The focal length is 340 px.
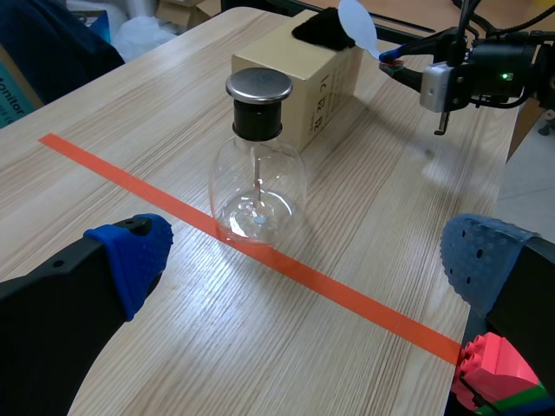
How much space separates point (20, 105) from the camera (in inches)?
20.21

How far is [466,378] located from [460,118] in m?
0.373

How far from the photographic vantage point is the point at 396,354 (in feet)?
0.912

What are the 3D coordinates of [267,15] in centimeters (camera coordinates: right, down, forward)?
(-2.7, -41.6, 70.2)

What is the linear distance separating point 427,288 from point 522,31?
0.867 ft

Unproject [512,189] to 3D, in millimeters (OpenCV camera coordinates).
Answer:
(1004, -113, 1464)

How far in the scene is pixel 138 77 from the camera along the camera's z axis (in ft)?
1.754

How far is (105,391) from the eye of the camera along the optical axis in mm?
254

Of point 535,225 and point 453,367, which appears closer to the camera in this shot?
point 453,367

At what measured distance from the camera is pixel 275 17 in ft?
2.288

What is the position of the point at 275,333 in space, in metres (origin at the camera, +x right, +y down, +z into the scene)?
(-0.004, 0.099, 0.286)

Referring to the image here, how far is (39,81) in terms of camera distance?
513 millimetres

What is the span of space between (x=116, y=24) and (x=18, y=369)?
2692 mm

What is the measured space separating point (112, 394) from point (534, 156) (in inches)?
76.82

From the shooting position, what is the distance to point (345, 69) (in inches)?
17.49

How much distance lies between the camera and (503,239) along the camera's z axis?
8.3cm

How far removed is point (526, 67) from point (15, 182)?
550 millimetres

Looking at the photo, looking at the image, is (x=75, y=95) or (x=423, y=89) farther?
(x=75, y=95)

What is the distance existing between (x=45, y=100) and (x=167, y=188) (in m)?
0.308

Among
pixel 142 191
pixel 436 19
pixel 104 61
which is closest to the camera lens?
pixel 142 191

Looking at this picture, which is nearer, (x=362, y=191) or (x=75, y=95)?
(x=362, y=191)

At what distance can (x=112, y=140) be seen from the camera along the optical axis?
1.434ft

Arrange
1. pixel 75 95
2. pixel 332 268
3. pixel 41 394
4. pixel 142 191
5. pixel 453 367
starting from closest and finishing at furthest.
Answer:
pixel 41 394
pixel 453 367
pixel 332 268
pixel 142 191
pixel 75 95
